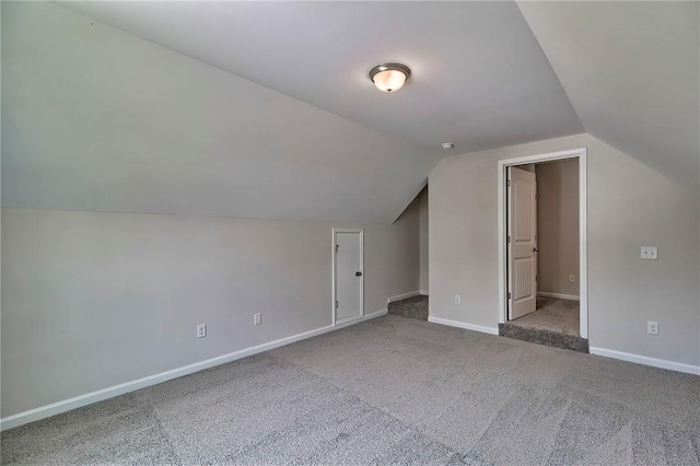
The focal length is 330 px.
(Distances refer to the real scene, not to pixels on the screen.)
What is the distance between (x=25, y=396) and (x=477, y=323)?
4310mm

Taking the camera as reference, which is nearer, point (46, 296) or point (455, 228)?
point (46, 296)

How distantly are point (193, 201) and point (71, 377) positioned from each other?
1.57 m

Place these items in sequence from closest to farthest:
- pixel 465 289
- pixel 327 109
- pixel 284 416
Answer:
pixel 284 416
pixel 327 109
pixel 465 289

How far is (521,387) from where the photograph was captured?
103 inches

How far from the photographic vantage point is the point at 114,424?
2.16 metres

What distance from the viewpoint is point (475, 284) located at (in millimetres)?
4219

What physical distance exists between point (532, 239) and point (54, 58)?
5.03 m

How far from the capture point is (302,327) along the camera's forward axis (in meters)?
3.91

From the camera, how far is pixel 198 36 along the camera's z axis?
5.95 ft

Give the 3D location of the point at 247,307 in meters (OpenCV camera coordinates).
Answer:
(-1.06, 0.77, 3.38)

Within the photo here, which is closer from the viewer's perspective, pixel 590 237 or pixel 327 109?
pixel 327 109

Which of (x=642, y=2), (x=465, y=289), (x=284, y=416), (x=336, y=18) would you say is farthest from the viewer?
(x=465, y=289)

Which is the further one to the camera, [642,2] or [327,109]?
[327,109]

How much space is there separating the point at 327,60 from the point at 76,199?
205 cm

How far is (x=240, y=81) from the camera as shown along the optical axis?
2297 mm

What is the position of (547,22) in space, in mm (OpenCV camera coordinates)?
(830, -886, 1376)

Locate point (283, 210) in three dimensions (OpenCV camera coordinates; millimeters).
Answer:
(-730, -247, 3609)

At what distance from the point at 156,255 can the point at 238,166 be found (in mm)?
1026

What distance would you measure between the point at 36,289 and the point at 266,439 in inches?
74.0

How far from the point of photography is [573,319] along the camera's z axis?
406 centimetres

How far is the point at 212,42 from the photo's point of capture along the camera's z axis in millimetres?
1865

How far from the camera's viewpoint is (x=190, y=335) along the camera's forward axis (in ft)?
9.78
